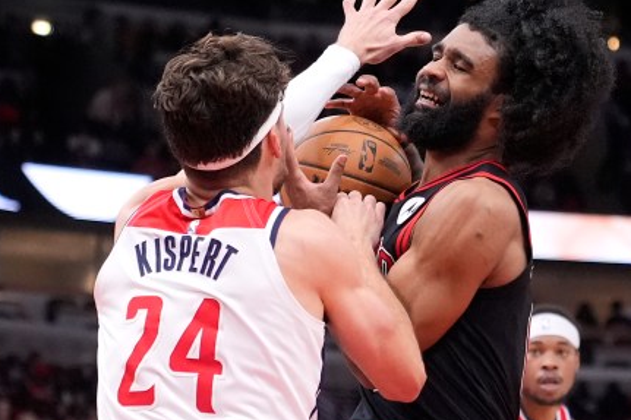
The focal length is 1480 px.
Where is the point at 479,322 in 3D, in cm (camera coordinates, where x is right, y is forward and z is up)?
(45, 404, -31)

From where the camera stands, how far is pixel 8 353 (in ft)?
64.6

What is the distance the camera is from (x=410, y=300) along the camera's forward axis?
12.8ft

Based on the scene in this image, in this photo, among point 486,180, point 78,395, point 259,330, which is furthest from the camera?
point 78,395

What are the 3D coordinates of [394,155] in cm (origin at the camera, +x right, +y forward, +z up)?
(24, 448, 16)

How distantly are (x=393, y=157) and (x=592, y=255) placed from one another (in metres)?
18.3

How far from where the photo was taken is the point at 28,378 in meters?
18.5

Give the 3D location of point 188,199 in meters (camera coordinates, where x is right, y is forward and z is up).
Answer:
(-0.30, 3.46, 0.02)

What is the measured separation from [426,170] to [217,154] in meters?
1.16

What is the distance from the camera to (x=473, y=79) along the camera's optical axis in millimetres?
4225

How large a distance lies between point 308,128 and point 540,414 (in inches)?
142

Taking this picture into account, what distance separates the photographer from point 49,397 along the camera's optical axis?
1796cm

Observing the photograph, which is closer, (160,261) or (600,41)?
(160,261)

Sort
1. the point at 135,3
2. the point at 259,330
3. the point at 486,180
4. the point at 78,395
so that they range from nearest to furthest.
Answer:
the point at 259,330, the point at 486,180, the point at 78,395, the point at 135,3

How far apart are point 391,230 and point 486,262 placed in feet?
1.15

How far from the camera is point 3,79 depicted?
885 inches

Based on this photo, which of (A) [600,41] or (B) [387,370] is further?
(A) [600,41]

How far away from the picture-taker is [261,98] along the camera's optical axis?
333cm

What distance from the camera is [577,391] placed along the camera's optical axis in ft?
67.0

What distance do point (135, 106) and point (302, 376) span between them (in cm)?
1994

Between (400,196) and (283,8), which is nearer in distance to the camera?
(400,196)

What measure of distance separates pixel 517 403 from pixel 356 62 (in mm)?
1097

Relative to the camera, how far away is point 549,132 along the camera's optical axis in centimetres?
421
